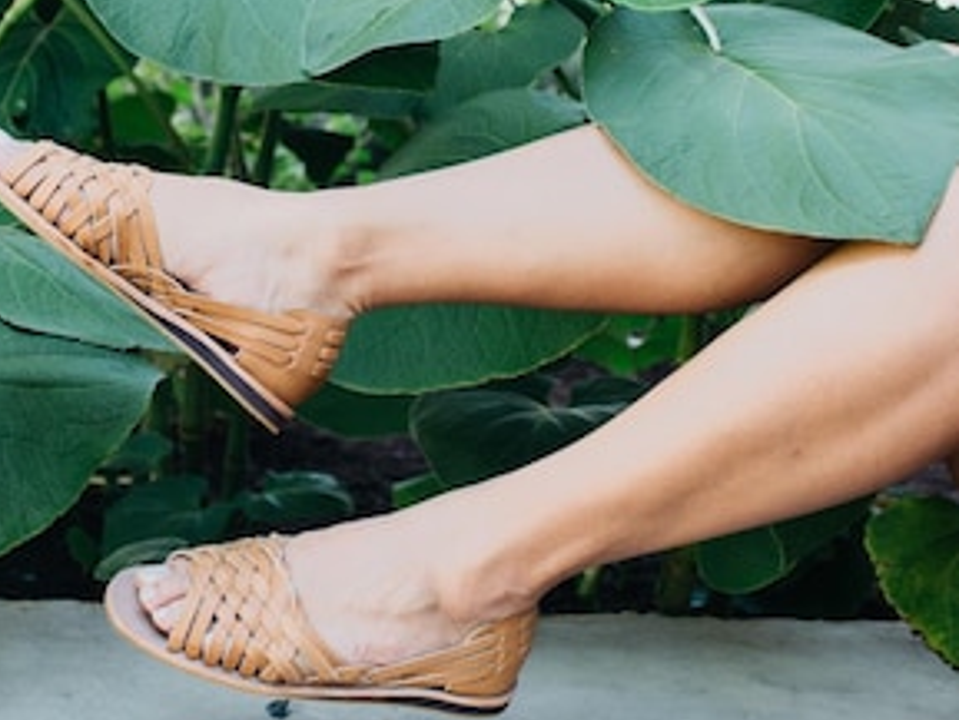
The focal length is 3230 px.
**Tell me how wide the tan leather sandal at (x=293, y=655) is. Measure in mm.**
89

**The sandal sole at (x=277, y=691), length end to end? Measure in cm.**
22.8

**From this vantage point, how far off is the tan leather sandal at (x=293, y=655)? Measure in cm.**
179.1

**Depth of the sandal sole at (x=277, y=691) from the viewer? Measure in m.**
1.797

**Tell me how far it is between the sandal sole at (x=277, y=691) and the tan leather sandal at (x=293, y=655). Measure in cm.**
2.4

